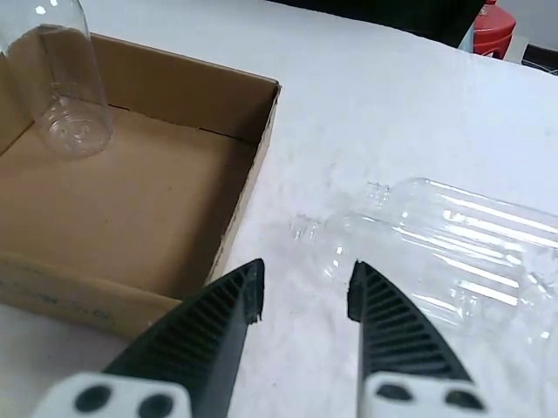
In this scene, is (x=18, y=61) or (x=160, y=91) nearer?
(x=18, y=61)

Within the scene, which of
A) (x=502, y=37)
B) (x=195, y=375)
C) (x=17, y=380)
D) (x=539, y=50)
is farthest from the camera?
(x=539, y=50)

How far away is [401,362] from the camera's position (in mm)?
87

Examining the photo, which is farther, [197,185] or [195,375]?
[197,185]

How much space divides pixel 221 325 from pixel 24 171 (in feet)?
0.721

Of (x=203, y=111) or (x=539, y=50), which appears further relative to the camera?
(x=539, y=50)

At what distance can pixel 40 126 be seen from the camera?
0.244 metres

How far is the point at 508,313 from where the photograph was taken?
23.7cm

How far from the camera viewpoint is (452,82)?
390 millimetres

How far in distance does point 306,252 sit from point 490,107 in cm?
25.2

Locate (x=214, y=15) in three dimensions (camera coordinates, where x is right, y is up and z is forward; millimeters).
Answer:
(-75, 201, 408)

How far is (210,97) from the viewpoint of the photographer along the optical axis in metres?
0.270

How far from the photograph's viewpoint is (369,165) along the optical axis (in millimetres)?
299

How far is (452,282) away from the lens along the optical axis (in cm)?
24.5

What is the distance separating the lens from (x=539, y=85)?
0.410 m

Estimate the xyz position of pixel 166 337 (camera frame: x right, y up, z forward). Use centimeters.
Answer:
(-2.9, -3.0, 9.3)

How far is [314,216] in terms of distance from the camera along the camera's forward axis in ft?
0.857

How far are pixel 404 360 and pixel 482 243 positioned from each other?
21.0 centimetres

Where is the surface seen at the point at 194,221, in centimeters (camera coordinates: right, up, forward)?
(-5.8, -0.8, 24.7)

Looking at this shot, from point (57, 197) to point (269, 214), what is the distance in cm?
13.1

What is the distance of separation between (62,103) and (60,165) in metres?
0.046

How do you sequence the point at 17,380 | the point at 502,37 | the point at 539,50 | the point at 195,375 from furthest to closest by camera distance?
the point at 539,50 > the point at 502,37 > the point at 17,380 > the point at 195,375

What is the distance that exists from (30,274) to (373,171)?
22.4cm
